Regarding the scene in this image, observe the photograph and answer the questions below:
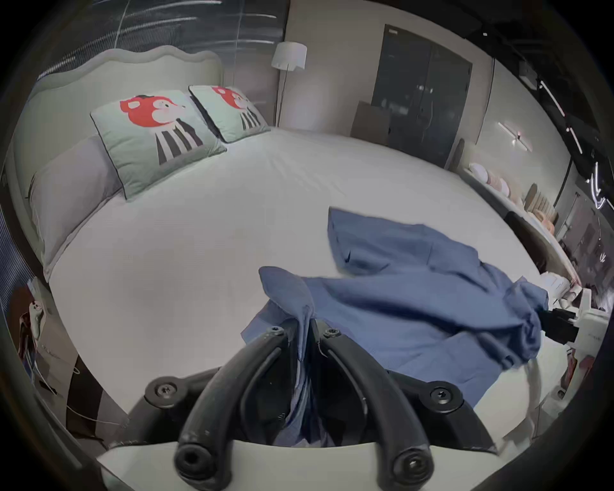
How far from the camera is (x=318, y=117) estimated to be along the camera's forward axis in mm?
2225

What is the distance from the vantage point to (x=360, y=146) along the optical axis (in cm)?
91.5

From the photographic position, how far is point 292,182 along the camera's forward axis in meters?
0.429

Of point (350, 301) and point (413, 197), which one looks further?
point (413, 197)

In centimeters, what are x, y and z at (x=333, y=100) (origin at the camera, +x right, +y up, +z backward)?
(36.2, 205.3, -203.7)

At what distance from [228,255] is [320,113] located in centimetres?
274.3

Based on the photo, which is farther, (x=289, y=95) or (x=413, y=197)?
(x=289, y=95)

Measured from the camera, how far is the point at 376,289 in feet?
0.621

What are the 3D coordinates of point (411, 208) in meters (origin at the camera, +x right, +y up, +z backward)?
(0.272, 0.097, -0.420)

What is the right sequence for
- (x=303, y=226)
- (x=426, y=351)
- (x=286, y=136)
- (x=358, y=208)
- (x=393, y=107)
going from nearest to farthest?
(x=426, y=351), (x=303, y=226), (x=358, y=208), (x=286, y=136), (x=393, y=107)

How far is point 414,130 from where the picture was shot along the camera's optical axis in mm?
2090

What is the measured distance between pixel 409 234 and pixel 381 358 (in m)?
0.242

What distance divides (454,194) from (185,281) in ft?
3.228

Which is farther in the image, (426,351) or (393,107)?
(393,107)

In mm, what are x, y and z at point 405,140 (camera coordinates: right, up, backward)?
(1499, 1614, -2228)

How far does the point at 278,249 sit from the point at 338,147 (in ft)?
2.517

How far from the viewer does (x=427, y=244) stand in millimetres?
287

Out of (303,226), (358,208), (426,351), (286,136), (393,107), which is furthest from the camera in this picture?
(393,107)

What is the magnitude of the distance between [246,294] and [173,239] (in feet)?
0.550

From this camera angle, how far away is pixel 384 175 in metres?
0.571

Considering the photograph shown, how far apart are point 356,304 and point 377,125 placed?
77.64 inches

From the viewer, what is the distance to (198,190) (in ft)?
1.189

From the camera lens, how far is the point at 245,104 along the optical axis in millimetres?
776
